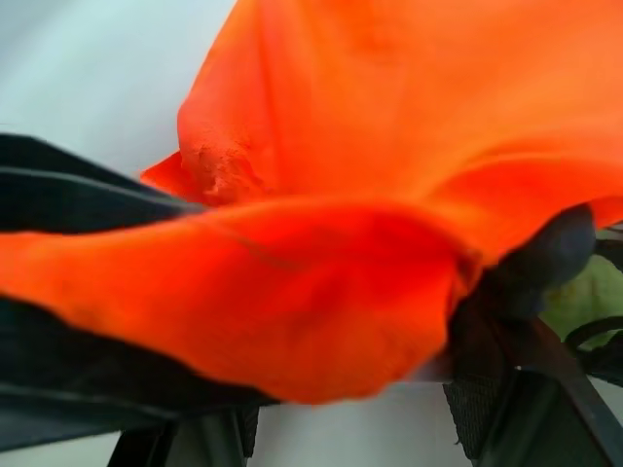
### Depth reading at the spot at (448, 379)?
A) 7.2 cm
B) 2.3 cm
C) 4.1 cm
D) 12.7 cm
A

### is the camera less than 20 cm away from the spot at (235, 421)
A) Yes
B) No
A

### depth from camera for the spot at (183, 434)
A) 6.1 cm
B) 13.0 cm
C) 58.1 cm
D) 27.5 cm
A

